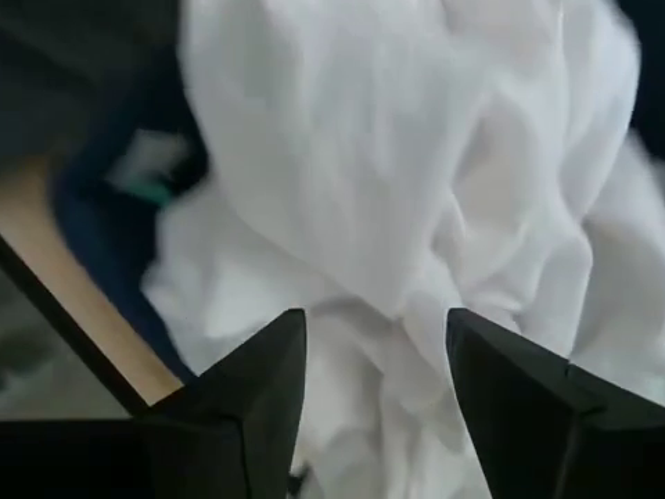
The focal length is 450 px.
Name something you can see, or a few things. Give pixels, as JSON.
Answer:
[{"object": "thin white garment", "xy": [445, 180]}]

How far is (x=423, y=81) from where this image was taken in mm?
147

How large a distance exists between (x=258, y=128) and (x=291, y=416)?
0.333 ft

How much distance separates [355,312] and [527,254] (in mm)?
71

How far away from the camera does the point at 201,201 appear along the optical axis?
19.9 centimetres

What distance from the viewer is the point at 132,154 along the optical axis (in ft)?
0.76

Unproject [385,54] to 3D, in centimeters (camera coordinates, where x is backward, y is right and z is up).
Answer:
(-14.4, 1.7, 6.3)

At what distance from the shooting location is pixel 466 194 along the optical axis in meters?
0.17

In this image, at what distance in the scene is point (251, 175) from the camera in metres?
0.16

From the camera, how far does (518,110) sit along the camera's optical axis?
154 millimetres

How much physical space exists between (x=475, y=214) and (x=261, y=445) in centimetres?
12.7

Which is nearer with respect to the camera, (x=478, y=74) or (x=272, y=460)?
(x=272, y=460)

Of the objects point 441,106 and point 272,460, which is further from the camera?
point 441,106

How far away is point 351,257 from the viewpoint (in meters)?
0.16

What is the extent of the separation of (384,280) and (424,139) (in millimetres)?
51

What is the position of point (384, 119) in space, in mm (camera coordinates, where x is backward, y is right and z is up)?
(-149, 17, 43)

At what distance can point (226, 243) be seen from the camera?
0.619 ft

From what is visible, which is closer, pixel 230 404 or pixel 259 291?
pixel 230 404
